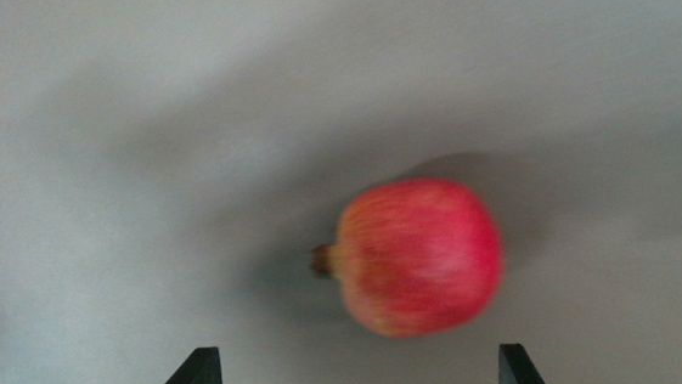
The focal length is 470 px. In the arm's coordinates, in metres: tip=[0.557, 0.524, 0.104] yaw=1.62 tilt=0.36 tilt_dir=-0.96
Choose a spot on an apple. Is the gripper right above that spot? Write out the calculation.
Apple: at (420, 257)
Where the gripper would land: (389, 305)
Gap right in the image ~ 0.010 m
Gap up in the image ~ 0.020 m
Image right, in the arm's axes = (cos(yaw), sin(yaw)) = (cos(1.62), sin(1.62)) = (-0.049, 0.999)
Image up, in the arm's axes = (-sin(yaw), cos(yaw)) = (-0.999, -0.049)
Move = gap right * image right + gap up * image up = 0.010 * (-0.049, 0.999) + 0.020 * (-0.999, -0.049) = (-0.020, 0.009) m
Goal = tip + move = (0.557, 0.524) + (-0.020, 0.009) = (0.537, 0.533) m
Distance to move = sqrt((-0.020)**2 + 0.009**2) = 0.022 m
Lined up (within 0.02 m)? 0.022 >= 0.02, so no
